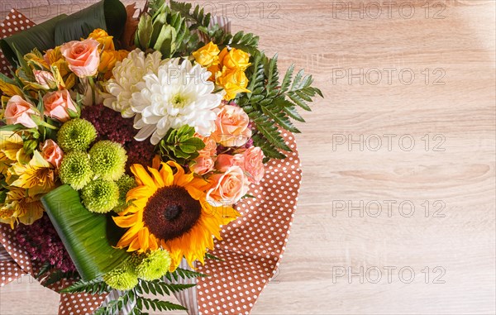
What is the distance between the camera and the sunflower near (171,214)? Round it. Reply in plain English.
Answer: Along the camera's viewing axis, the sunflower near (171,214) is 33 inches out.
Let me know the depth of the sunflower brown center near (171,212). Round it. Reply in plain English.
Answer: From where the picture was taken, the sunflower brown center near (171,212) is about 33 inches away.
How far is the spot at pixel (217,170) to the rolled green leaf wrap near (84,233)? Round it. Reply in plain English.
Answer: Between the spot at pixel (217,170) and the rolled green leaf wrap near (84,233), the distance is 6 inches.
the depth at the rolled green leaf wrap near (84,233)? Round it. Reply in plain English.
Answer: The rolled green leaf wrap near (84,233) appears at a camera distance of 32 inches.
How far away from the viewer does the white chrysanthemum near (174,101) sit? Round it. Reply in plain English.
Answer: Along the camera's viewing axis, the white chrysanthemum near (174,101) is 31 inches out.
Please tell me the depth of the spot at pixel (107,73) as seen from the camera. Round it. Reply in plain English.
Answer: The camera is separated from the spot at pixel (107,73) by 32 inches.
